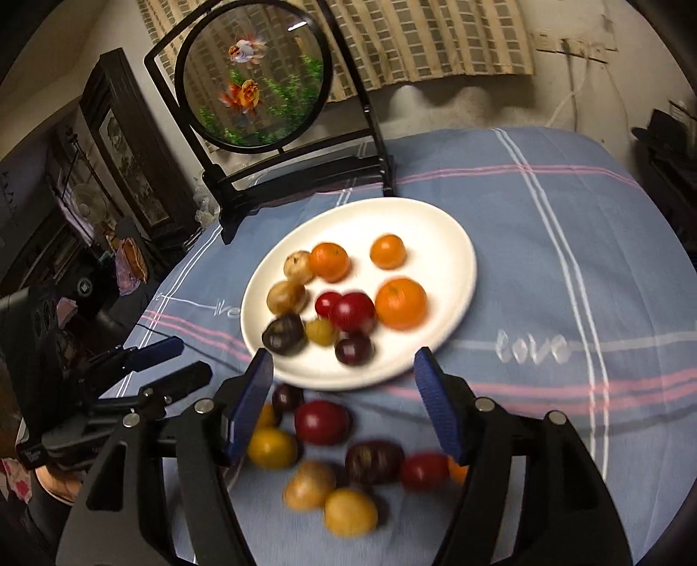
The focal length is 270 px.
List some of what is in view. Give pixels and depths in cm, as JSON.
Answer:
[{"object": "dark brown fruit", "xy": [284, 335], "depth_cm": 24.4}, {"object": "round goldfish screen", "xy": [254, 86], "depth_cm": 33.3}, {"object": "red fruit", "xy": [351, 311], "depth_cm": 22.1}, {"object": "white plate", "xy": [414, 225], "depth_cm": 30.5}]

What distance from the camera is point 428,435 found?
170mm

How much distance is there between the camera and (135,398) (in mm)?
112

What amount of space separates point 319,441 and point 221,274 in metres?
0.348

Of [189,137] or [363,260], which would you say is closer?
[363,260]

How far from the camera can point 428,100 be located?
0.790 metres

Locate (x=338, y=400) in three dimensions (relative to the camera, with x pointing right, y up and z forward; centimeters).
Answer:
(-0.6, -10.1, 21.7)

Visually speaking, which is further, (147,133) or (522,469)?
(147,133)

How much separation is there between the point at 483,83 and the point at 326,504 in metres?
1.131

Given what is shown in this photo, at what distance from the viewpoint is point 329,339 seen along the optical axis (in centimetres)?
24.0

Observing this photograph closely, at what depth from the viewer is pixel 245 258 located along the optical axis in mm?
417

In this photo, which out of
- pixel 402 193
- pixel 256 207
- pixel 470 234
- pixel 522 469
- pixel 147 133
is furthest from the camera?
pixel 147 133

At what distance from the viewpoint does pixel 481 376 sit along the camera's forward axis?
182 millimetres

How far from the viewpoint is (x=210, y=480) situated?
4.5 cm

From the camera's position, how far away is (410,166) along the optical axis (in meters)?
0.430

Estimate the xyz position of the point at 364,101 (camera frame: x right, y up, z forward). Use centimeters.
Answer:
(2.9, 27.5, 33.3)

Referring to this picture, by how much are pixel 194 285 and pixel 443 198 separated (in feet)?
1.439

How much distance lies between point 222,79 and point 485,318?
513 mm
